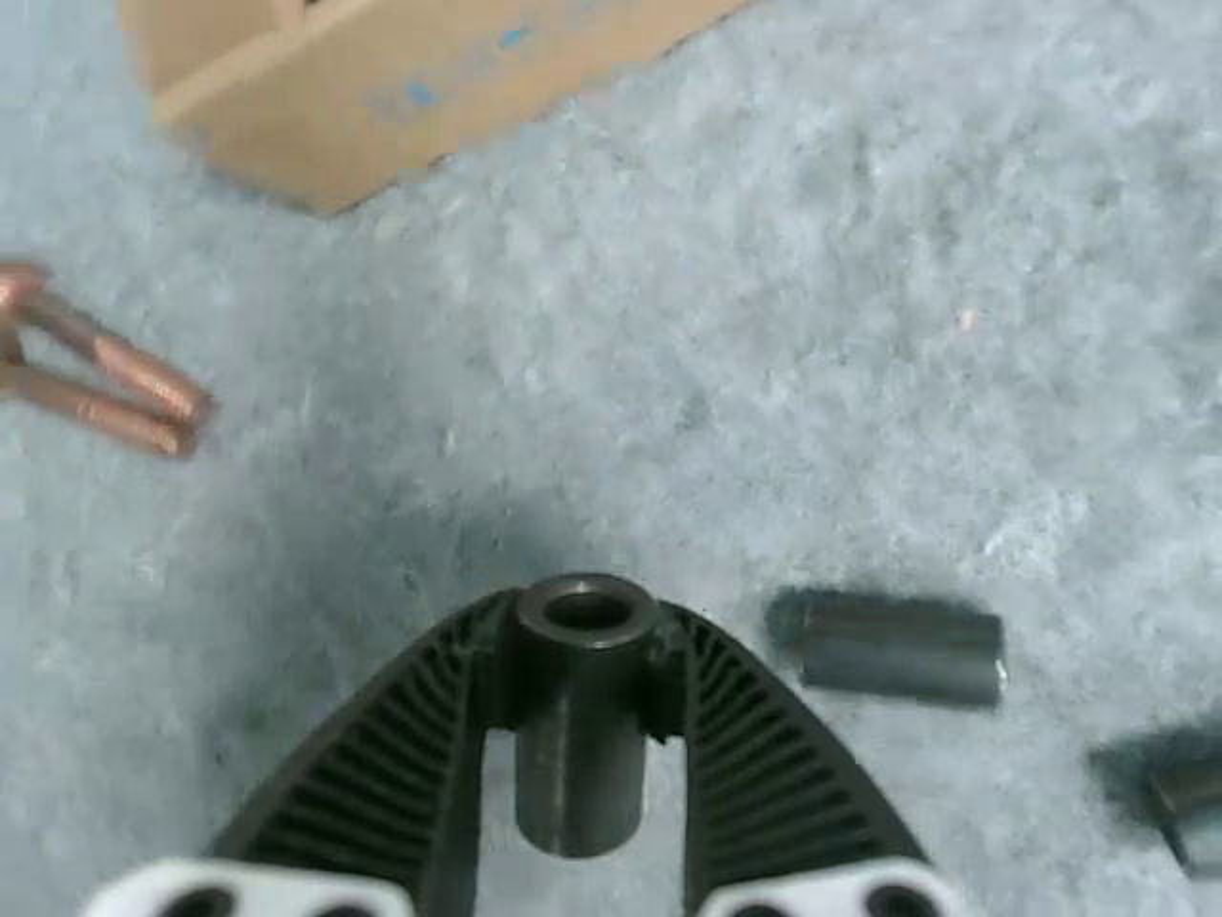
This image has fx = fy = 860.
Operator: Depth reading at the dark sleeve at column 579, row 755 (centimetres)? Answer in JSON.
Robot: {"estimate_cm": 11.1}
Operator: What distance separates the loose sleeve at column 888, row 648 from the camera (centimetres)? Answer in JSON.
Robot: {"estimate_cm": 14.9}
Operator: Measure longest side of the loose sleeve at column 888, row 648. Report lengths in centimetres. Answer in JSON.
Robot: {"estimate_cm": 3.3}
